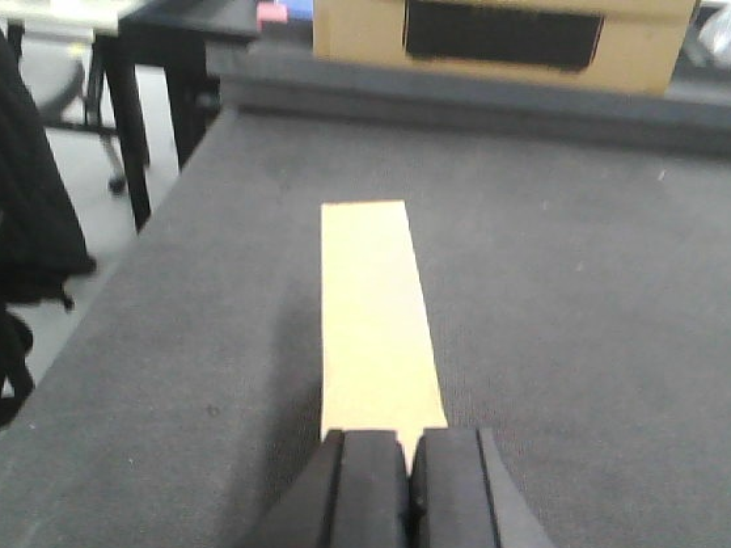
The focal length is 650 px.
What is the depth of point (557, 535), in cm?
41.1
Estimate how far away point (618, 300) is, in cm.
60.8
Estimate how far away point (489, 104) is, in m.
0.84
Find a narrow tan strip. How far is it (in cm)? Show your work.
Position in the image: (379, 367)
Opposite edges: (322, 332), (429, 332)
Span in pixels = 429 − 322 = 107 px
Real span ≈ 5.5 cm
Depth = focal length × real span / span in pixels = 650 × 5.5 / 107 = 33.4 cm
